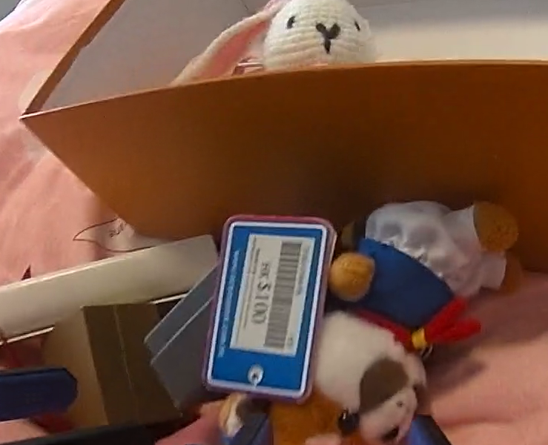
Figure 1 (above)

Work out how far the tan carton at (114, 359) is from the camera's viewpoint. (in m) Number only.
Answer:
0.246
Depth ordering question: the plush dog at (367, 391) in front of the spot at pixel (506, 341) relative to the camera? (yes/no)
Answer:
yes
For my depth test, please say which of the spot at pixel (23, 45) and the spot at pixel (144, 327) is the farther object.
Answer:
spot at pixel (23, 45)
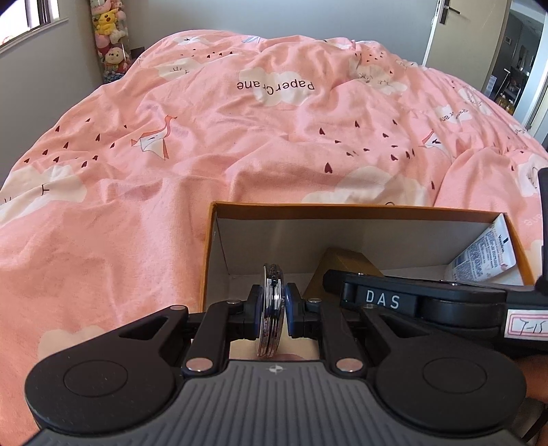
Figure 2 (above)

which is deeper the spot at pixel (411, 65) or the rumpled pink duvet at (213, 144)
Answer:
spot at pixel (411, 65)
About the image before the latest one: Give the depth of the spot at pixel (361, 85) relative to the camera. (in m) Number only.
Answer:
0.174
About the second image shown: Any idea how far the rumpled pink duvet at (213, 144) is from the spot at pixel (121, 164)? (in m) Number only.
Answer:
0.146
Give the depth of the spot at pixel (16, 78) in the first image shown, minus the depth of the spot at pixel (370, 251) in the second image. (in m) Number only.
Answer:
0.214
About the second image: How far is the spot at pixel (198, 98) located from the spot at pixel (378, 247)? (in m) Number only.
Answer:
0.431
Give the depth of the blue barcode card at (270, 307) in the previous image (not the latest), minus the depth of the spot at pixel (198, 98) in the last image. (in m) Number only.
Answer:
-0.260
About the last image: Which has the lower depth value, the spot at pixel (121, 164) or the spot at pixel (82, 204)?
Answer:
spot at pixel (82, 204)
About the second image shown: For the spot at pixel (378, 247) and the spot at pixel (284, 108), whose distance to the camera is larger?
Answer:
spot at pixel (284, 108)
